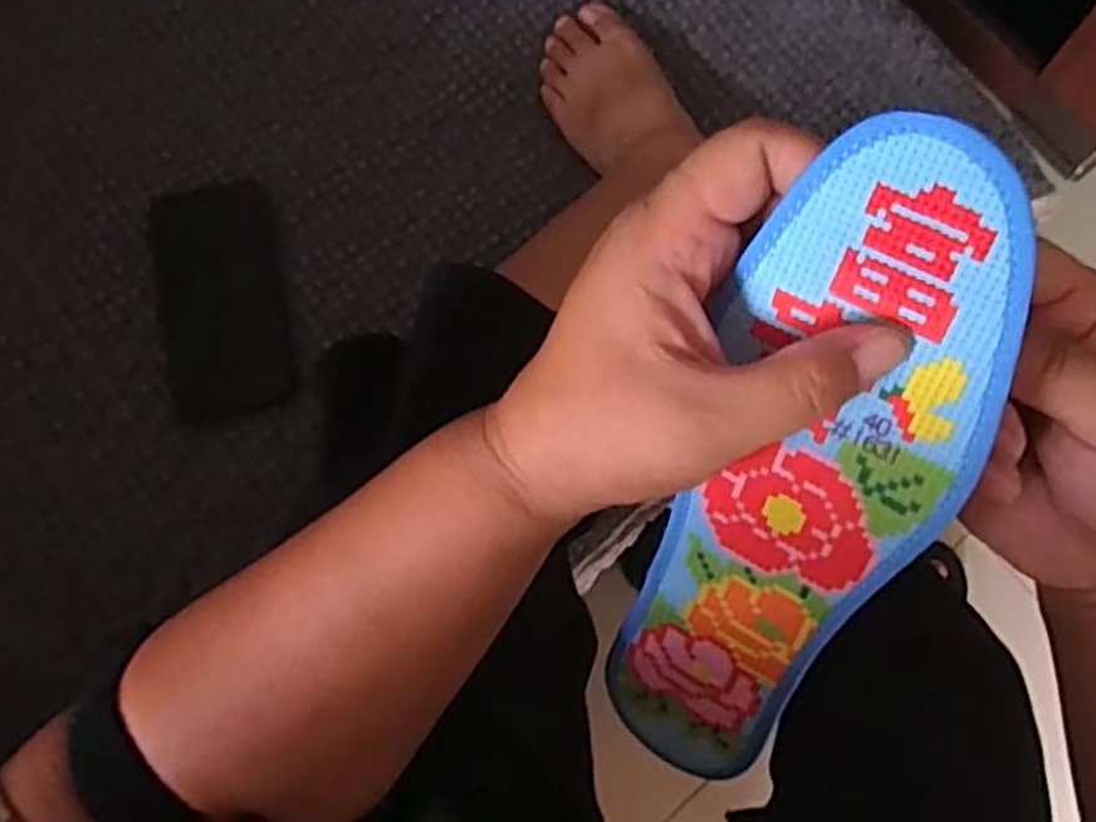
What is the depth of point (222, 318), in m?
0.59
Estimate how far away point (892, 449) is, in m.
0.26
